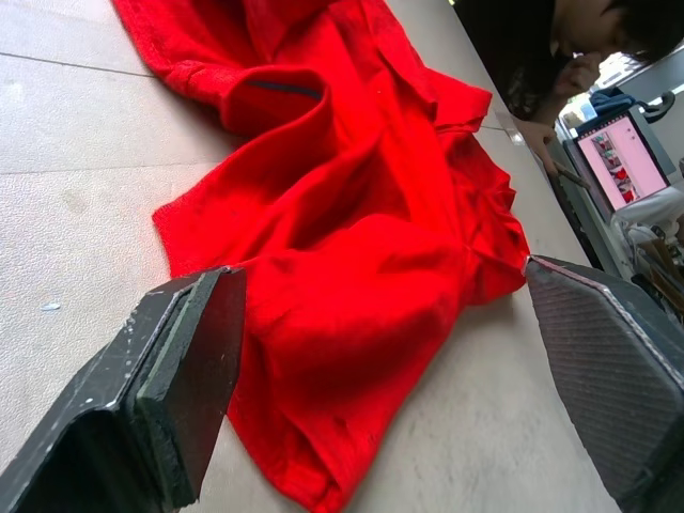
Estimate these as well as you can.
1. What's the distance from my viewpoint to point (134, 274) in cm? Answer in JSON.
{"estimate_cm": 13}
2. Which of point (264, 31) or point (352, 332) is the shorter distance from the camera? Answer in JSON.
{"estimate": "point (352, 332)"}
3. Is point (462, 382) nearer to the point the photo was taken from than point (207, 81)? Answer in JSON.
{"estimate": false}
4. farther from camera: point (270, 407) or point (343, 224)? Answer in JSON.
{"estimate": "point (343, 224)"}
